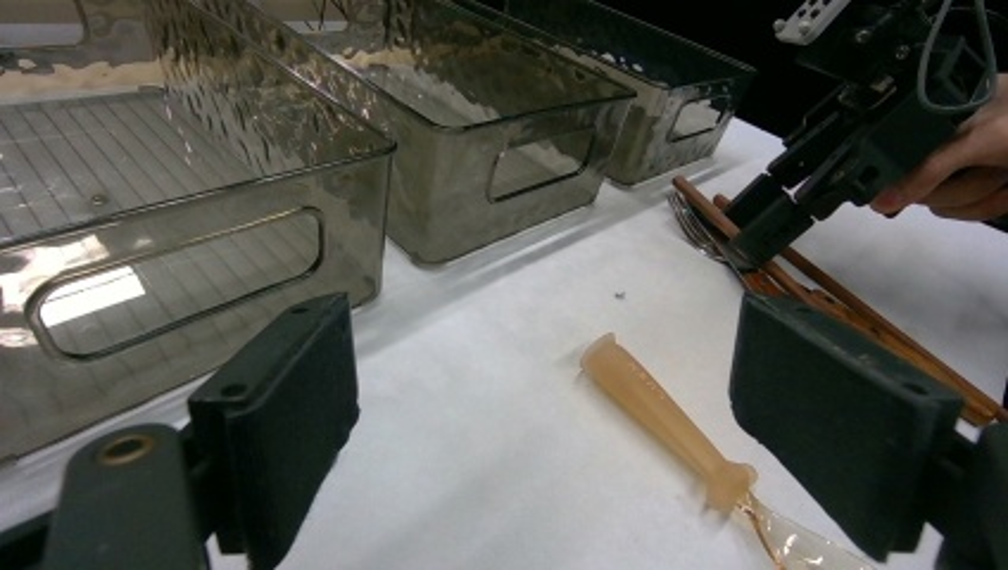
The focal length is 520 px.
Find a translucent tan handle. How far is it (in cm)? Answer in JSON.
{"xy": [609, 364], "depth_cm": 21.8}
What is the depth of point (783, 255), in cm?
34.3
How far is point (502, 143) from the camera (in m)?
0.241
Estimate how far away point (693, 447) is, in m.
0.199
